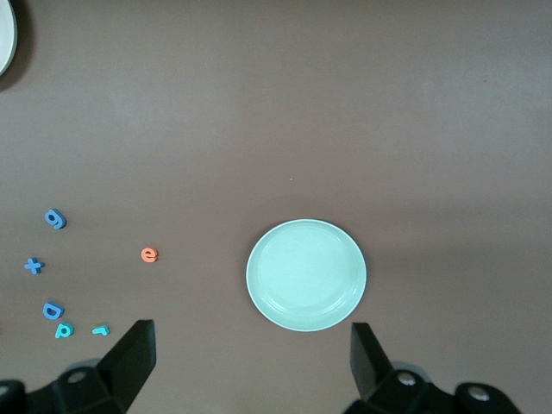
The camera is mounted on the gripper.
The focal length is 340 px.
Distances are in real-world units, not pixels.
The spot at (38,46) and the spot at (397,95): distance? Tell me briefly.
Close to 56.5 centimeters.
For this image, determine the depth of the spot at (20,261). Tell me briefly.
59.3 centimeters or so.
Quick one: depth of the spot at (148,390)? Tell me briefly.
63.7 centimeters or so.
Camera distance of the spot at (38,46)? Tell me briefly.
51.9 centimeters from the camera.
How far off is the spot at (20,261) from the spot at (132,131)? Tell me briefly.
Just about 32.1 centimeters.
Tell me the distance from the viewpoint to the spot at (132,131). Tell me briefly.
Depth: 53.8 centimeters.
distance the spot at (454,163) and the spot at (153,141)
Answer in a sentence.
My estimate is 48.3 centimeters.
